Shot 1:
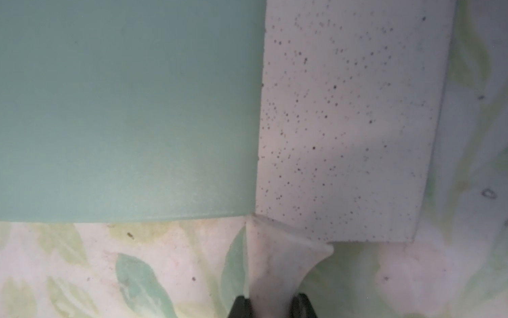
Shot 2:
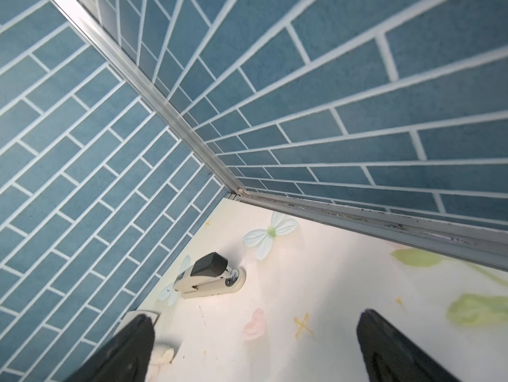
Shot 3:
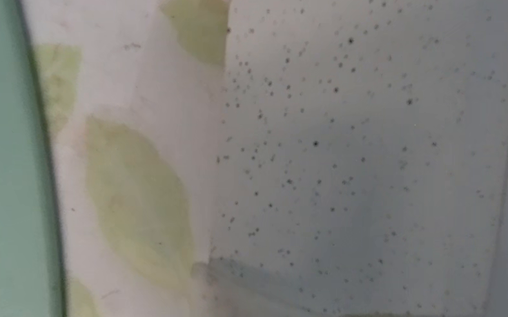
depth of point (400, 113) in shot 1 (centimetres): 8.7
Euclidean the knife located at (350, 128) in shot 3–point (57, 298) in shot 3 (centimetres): 9.1
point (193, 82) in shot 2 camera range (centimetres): 35.6
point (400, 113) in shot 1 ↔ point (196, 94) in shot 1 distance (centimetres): 8.0
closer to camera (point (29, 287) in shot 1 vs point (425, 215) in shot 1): point (425, 215) in shot 1
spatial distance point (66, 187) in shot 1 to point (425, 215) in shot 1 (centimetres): 15.9
